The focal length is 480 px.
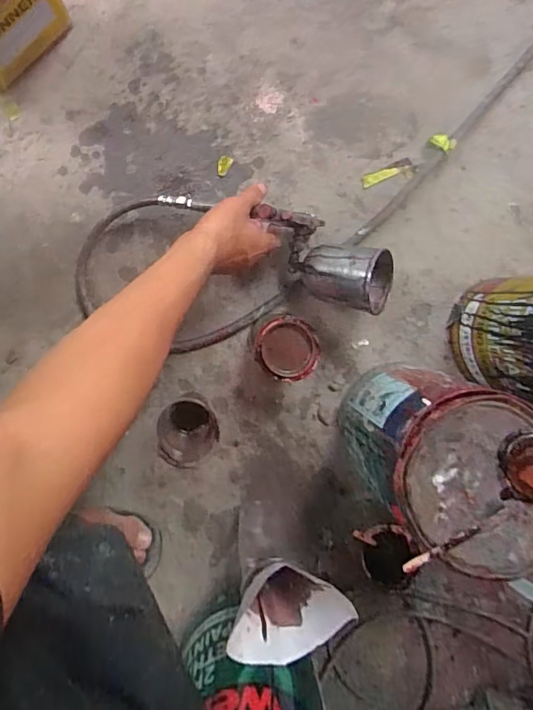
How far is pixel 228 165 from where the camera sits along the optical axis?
2.102 feet

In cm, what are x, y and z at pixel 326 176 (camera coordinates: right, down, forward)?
(8.4, -26.4, 66.7)

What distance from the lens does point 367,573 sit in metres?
0.677

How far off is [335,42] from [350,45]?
0.023 meters

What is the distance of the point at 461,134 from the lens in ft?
2.242

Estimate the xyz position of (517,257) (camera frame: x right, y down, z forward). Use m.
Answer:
(0.345, -0.150, 0.712)

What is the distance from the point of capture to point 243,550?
0.698 meters

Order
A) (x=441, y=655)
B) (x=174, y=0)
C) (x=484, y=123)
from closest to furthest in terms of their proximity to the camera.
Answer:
(x=174, y=0)
(x=484, y=123)
(x=441, y=655)

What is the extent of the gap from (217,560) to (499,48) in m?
0.826

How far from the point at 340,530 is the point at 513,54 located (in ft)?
2.348

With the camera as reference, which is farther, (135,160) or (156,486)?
(156,486)

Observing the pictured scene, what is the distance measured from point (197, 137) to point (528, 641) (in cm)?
78.4

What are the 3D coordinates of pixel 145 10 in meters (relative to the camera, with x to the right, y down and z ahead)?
(-0.176, -0.505, 0.587)

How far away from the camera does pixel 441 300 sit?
0.714 metres

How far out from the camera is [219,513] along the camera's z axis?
0.707 meters

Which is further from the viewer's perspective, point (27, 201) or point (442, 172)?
point (442, 172)

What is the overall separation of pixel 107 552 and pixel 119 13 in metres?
0.695

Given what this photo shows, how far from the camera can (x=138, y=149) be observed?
2.042 ft

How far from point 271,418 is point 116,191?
1.249ft

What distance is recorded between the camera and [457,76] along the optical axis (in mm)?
671

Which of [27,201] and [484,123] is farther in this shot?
[484,123]

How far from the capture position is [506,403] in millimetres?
517

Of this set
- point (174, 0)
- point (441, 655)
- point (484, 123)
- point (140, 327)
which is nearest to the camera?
point (140, 327)
